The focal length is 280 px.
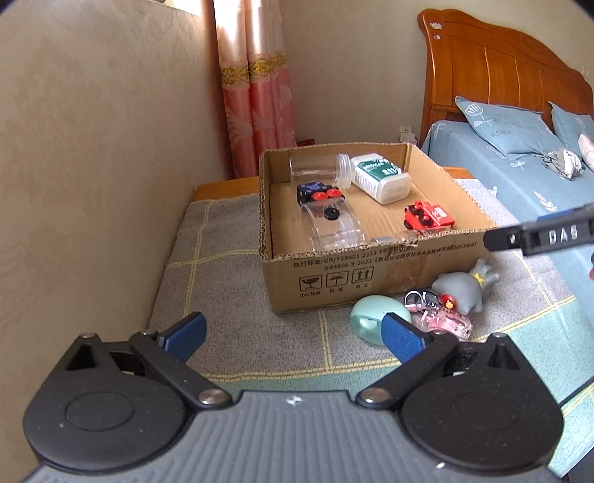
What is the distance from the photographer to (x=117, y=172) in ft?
0.78

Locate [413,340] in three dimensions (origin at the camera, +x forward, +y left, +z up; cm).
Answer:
(10.0, -4.8, -3.6)

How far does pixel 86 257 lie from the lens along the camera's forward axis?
0.18 m

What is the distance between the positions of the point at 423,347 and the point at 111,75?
13.56 inches

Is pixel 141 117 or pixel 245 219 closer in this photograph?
pixel 141 117

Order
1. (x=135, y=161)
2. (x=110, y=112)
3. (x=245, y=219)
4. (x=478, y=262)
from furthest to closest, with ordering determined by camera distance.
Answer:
(x=245, y=219) → (x=135, y=161) → (x=478, y=262) → (x=110, y=112)

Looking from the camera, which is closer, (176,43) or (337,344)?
(337,344)

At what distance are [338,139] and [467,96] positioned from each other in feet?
2.49

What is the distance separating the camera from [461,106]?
3.411 feet

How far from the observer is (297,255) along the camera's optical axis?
0.735 feet

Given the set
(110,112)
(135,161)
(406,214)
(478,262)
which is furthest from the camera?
(406,214)

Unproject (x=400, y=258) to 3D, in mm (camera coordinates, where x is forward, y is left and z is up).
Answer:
(240, -97, -7)

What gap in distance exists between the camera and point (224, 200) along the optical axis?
44.1 cm

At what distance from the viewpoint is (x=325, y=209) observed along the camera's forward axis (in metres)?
0.26

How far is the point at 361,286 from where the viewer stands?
0.855 ft

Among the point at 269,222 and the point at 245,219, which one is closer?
the point at 269,222

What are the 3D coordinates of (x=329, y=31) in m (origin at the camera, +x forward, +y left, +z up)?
(1.008, -0.171, 1.040)

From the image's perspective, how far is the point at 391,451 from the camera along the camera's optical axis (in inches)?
1.60

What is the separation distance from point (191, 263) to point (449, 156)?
1.16m

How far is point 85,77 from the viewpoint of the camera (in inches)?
6.27

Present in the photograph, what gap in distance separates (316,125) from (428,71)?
2.170 feet

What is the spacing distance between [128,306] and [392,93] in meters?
1.49

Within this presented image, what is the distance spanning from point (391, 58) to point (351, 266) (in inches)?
54.33
